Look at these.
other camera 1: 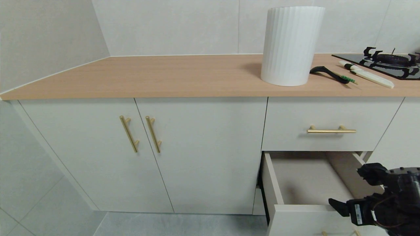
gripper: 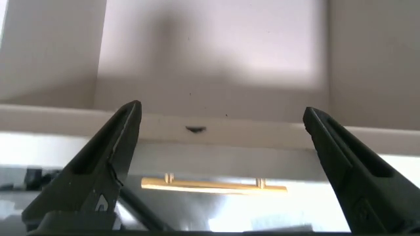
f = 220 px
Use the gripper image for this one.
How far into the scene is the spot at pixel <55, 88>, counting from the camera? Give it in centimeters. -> About 21.9 centimetres.
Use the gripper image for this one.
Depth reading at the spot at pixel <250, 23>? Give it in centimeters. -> About 31.1 centimetres.
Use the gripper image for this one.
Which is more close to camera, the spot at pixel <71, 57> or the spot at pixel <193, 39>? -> The spot at pixel <71, 57>.
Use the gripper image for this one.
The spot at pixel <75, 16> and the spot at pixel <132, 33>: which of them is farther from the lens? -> The spot at pixel <132, 33>.
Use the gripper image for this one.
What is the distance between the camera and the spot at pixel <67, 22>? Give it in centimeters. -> About 23.2 centimetres.
